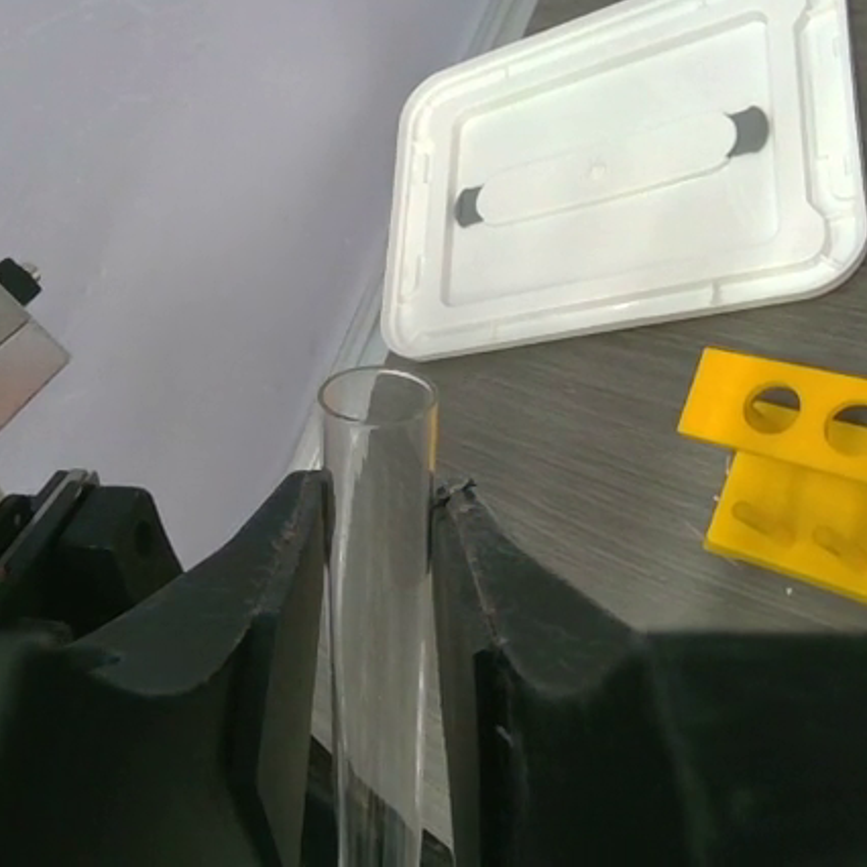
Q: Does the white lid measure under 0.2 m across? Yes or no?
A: No
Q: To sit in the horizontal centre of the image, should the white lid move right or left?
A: left
